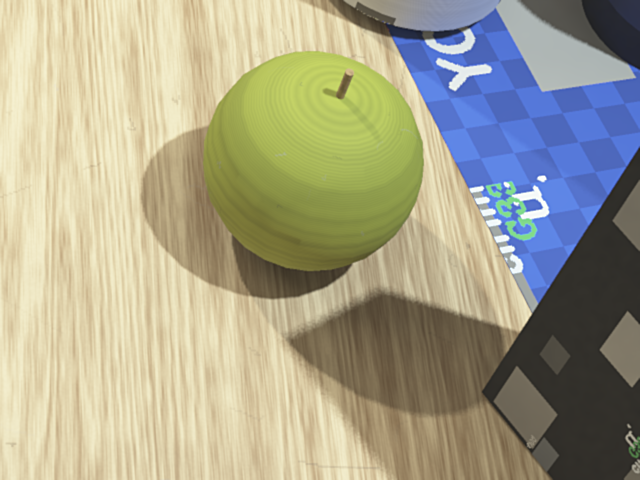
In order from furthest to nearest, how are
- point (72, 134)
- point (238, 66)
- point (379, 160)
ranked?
1. point (238, 66)
2. point (72, 134)
3. point (379, 160)

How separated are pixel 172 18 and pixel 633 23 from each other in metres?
0.158

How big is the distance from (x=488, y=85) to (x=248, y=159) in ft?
0.432

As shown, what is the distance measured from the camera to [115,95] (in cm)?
53.3

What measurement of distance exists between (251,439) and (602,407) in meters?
0.096

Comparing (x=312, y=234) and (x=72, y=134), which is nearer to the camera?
(x=312, y=234)

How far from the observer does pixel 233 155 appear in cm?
47.6

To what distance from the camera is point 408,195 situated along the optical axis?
485mm

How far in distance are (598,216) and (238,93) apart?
0.112 m

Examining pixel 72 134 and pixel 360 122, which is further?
pixel 72 134

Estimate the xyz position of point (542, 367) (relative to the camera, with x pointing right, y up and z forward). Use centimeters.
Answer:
(6.1, -3.5, 47.4)

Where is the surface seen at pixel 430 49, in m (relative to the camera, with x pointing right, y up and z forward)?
(0.037, 0.064, 0.579)

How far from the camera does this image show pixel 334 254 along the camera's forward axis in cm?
48.3

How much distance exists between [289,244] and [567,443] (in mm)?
95

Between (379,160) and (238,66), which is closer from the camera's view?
(379,160)

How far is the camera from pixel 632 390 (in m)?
0.447

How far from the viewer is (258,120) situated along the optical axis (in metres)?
0.473

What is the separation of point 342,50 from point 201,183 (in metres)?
0.079

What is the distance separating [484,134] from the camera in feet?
1.845

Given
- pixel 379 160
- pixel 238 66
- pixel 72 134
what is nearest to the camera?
pixel 379 160

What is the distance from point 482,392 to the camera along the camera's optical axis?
0.501 metres

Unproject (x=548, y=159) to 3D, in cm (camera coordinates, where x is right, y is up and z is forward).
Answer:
(7.5, 2.6, 56.3)

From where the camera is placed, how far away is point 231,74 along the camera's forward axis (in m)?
0.550
